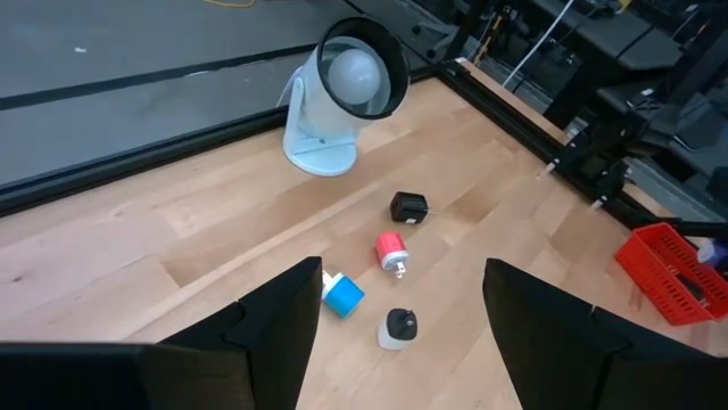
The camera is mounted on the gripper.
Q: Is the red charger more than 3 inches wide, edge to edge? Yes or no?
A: no
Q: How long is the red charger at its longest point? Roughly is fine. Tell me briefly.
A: Somewhere around 2 inches.
